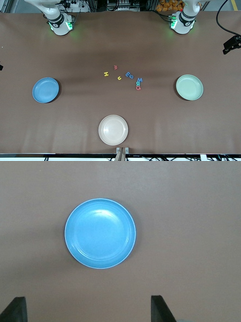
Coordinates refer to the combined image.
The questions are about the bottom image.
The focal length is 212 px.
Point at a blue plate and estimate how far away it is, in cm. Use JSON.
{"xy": [100, 234], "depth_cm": 60.9}
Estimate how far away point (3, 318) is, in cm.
11.8
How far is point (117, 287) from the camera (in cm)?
63.1
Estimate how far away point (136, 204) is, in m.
0.602
